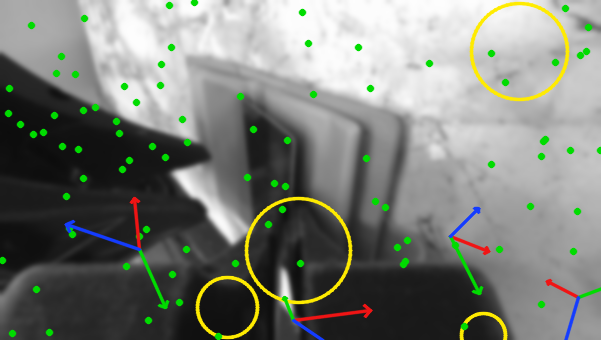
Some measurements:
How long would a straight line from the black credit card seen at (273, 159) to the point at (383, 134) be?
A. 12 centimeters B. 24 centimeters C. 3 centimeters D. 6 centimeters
D. 6 centimeters

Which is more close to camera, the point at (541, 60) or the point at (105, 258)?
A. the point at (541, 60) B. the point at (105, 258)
A. the point at (541, 60)

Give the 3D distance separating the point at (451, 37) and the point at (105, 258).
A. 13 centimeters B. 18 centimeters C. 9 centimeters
B. 18 centimeters

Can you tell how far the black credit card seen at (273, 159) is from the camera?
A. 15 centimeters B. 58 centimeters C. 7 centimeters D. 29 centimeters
A. 15 centimeters

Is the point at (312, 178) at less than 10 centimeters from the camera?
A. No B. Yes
A. No

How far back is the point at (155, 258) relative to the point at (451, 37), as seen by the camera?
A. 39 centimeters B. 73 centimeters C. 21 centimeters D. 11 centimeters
A. 39 centimeters

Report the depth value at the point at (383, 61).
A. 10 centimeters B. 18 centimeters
A. 10 centimeters

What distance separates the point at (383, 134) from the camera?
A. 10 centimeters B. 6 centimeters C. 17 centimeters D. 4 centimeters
A. 10 centimeters

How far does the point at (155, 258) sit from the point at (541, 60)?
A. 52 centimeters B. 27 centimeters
A. 52 centimeters

